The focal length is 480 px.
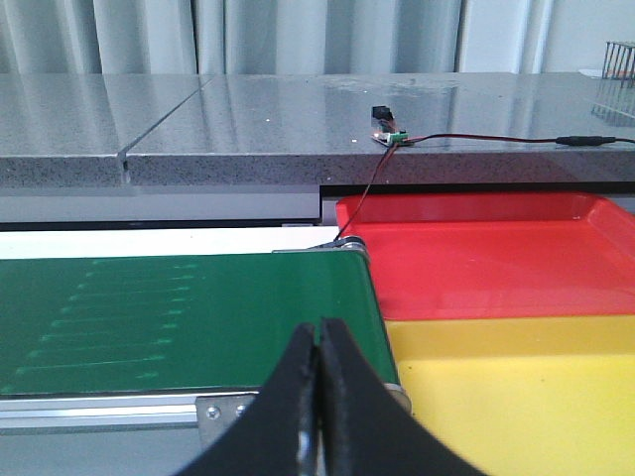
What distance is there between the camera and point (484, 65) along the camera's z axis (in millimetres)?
1099

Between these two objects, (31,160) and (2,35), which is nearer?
(31,160)

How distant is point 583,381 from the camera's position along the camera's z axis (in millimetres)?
349

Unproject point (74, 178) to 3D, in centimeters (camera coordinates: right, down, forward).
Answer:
(-27.8, -5.5, 55.4)

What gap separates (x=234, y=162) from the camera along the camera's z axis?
21.64 inches

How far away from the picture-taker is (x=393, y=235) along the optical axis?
1.844 feet

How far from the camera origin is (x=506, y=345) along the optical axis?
1.213ft

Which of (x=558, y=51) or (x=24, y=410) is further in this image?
(x=558, y=51)

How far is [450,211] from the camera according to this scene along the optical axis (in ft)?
1.916

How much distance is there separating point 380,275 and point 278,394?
407 millimetres

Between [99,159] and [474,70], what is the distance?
2.828ft

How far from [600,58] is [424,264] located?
891 millimetres

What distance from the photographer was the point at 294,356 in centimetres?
9.7

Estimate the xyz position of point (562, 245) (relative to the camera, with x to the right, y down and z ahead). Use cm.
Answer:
(26.7, 2.0, 54.1)

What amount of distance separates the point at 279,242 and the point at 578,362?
1.045 ft

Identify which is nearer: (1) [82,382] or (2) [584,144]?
(1) [82,382]

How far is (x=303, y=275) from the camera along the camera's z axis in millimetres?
357

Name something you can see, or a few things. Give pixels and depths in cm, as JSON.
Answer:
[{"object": "red tray", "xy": [496, 258], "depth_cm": 51.3}]
